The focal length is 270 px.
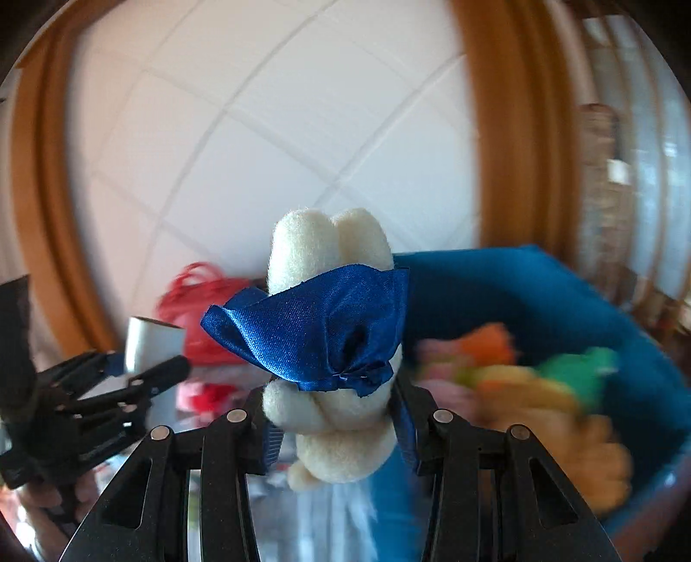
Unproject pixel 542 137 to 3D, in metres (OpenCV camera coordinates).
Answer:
(0.632, -0.493, 0.541)

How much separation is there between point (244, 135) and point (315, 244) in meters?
0.763

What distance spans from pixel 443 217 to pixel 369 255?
0.811m

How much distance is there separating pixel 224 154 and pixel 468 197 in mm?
780

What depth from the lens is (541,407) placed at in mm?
208

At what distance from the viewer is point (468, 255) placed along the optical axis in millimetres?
523

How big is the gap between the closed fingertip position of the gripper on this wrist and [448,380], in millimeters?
216

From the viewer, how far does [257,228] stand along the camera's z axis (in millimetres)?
771

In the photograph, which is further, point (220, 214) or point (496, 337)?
point (220, 214)

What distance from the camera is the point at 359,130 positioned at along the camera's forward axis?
66.3cm

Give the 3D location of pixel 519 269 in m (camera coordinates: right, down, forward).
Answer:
(0.415, -0.058, 0.515)

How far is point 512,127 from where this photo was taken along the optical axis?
1.826 feet

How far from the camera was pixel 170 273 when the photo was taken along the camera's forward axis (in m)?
0.804

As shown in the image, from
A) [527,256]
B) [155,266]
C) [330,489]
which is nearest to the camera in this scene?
[330,489]

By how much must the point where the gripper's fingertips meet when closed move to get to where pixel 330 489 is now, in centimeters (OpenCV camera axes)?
(-1.8, 30.2, 24.8)

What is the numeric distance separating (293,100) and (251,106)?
122 mm

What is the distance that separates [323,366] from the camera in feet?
0.245

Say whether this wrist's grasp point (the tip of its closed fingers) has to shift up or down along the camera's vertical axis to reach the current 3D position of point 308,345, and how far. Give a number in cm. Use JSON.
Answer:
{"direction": "up", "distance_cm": 2.2}

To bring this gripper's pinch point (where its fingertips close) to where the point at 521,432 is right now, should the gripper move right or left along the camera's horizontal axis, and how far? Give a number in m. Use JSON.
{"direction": "right", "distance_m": 0.056}

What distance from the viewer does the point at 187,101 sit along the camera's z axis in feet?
1.824

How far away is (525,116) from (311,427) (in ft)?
3.004

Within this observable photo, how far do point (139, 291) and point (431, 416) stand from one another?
1097mm

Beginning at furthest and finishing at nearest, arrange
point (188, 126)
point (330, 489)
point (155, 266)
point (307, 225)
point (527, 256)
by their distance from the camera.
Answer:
point (155, 266)
point (188, 126)
point (527, 256)
point (330, 489)
point (307, 225)

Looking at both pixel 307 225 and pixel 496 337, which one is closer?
pixel 307 225

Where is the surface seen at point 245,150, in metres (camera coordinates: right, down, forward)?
(-0.278, -0.421, 0.661)

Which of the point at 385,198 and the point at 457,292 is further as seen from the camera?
the point at 385,198

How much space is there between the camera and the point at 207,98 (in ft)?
1.856
